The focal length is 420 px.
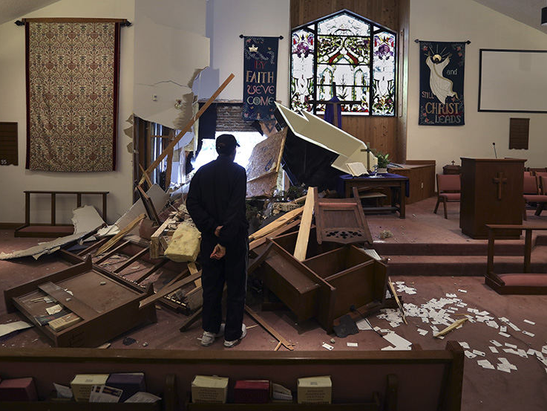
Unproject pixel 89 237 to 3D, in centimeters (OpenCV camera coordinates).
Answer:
(-284, 49, 655)

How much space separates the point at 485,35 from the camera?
391 inches

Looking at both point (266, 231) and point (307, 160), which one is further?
point (307, 160)

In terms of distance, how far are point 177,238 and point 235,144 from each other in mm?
1584

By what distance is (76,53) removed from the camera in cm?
733

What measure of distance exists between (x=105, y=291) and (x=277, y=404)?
2.81 metres

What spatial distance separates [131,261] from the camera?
4956 millimetres

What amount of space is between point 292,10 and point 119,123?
17.5 ft

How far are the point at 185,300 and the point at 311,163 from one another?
3732mm

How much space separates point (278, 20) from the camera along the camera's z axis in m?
9.63

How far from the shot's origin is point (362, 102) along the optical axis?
10.6 meters

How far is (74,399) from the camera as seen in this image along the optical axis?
1.53 metres

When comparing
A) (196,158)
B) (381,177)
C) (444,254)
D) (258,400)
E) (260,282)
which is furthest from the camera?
(196,158)

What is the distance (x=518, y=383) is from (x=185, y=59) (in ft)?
23.1

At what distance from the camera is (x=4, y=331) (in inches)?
135

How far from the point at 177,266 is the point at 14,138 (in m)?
4.83

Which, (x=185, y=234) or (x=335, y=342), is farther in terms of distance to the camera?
(x=185, y=234)

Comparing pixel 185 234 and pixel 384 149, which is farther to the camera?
pixel 384 149

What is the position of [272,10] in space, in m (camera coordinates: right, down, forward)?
(-0.03, -4.42, 9.65)

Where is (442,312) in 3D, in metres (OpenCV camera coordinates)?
(1.58, 1.00, 3.95)

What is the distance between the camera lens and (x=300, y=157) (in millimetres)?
6998

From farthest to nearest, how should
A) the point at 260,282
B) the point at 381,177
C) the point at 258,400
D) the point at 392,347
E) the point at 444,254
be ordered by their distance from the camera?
the point at 381,177 > the point at 444,254 > the point at 260,282 > the point at 392,347 > the point at 258,400

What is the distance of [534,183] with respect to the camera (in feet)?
23.9
